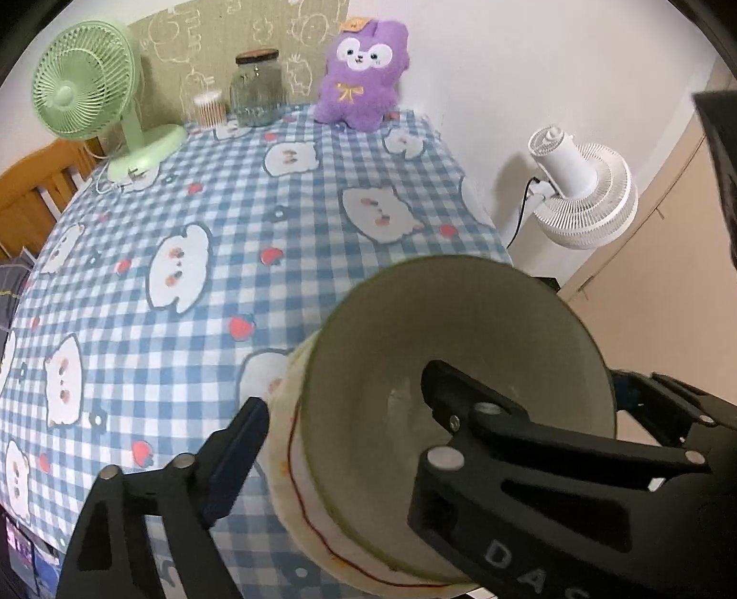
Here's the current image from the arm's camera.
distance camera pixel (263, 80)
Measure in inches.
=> The depth is 13.9 in.
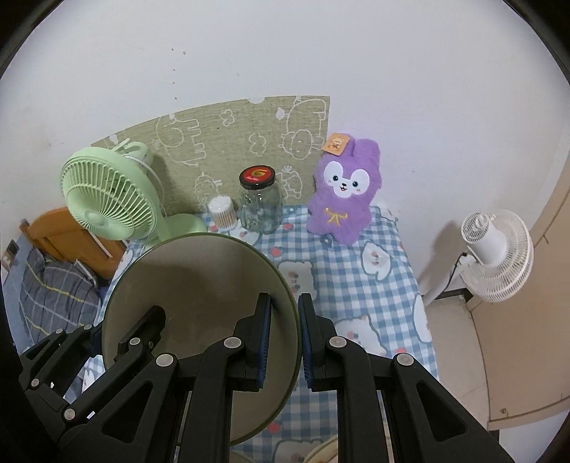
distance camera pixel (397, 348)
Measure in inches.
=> The depth is 12.3 in.
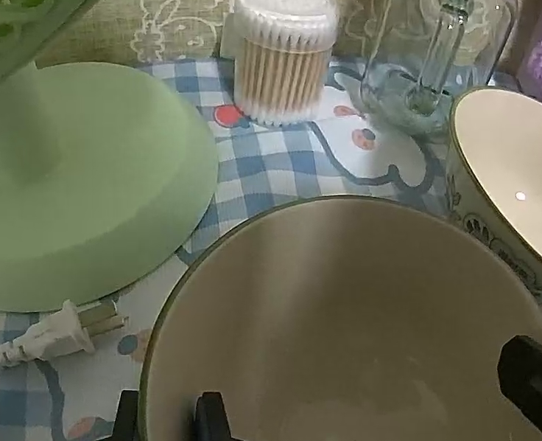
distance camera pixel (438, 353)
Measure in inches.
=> The depth is 5.8 in.
